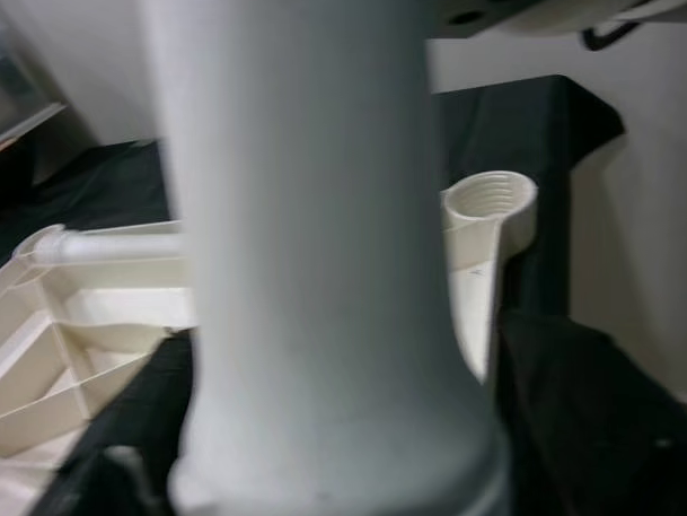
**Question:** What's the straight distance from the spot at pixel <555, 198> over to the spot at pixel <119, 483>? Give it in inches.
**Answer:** 13.1 in

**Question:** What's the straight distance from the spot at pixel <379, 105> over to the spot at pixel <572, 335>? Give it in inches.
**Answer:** 2.2 in

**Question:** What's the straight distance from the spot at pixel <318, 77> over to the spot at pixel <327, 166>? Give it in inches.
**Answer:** 0.5 in

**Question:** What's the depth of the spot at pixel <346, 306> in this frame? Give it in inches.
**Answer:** 2.4 in

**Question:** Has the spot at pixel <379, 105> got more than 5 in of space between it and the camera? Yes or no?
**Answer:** No

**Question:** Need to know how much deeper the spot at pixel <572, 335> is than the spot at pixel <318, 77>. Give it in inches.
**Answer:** 0.8 in

